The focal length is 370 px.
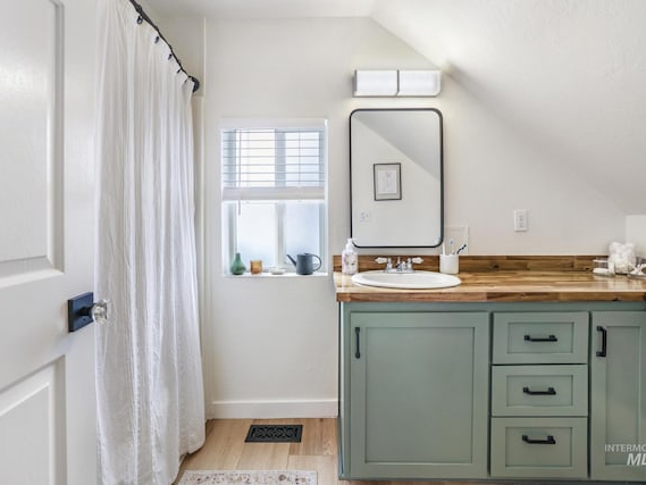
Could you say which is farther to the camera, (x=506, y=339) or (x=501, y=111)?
(x=501, y=111)

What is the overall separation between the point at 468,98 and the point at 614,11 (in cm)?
90

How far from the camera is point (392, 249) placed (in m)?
2.08

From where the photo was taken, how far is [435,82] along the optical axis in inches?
77.9

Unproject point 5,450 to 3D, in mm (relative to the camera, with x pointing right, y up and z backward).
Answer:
(-524, -342, -608)

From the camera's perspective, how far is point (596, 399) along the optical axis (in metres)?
1.50

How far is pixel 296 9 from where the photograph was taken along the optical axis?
1.99m

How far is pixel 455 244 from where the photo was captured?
207 cm

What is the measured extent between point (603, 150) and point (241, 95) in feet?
6.04

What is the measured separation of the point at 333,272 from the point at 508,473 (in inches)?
47.3

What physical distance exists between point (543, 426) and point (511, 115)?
4.89ft

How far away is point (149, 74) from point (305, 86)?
2.90 ft

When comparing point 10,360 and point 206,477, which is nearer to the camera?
point 10,360

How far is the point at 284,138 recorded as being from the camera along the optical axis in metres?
2.14

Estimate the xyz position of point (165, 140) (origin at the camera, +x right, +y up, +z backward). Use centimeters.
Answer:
(-67, 43, -156)

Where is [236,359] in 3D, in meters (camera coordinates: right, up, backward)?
(-0.49, -0.67, -2.11)

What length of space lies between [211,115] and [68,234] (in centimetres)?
146

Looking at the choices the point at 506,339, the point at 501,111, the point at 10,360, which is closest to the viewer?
the point at 10,360

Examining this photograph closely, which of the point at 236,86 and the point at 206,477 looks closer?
the point at 206,477

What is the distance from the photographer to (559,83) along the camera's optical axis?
1550 mm

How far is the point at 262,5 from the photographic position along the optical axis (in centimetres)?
194

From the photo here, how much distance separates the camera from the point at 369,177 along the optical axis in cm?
206

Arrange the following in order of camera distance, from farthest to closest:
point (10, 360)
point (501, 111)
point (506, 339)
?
point (501, 111) → point (506, 339) → point (10, 360)
